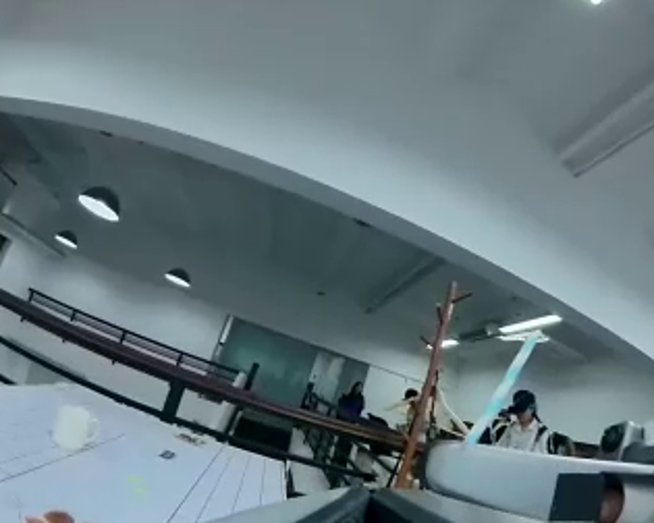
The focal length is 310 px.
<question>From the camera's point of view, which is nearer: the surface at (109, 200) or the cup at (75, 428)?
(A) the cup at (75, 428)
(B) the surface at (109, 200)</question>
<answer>A</answer>
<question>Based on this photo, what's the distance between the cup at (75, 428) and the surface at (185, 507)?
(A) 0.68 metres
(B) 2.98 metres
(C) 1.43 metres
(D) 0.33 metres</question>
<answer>D</answer>
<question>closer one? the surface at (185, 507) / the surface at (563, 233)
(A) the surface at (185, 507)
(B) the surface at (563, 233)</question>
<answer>A</answer>
